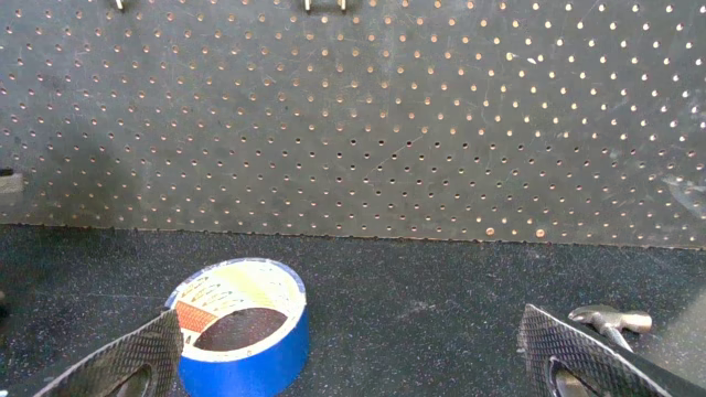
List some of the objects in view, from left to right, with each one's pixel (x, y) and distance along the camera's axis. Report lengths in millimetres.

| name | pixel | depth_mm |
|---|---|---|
| blue tape roll | [266, 367] | 218 |
| metal hammer | [609, 322] | 279 |

